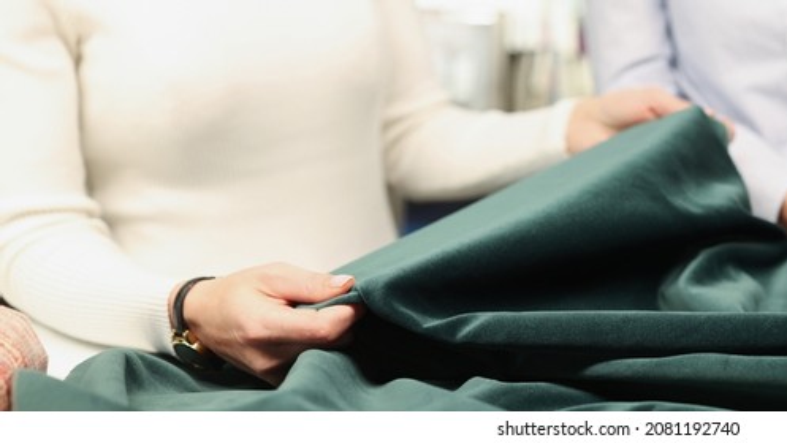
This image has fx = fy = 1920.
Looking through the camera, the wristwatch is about 4.0 feet away.
